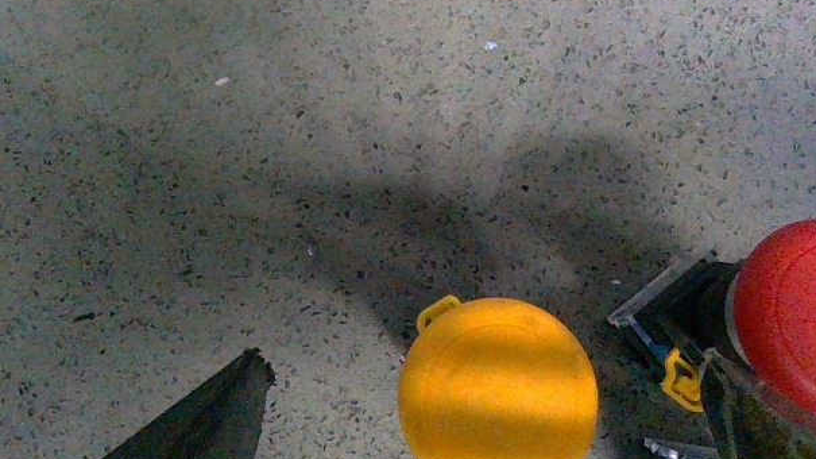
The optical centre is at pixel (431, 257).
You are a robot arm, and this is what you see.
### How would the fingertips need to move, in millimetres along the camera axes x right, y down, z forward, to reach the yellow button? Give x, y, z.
(4, 5, -2)

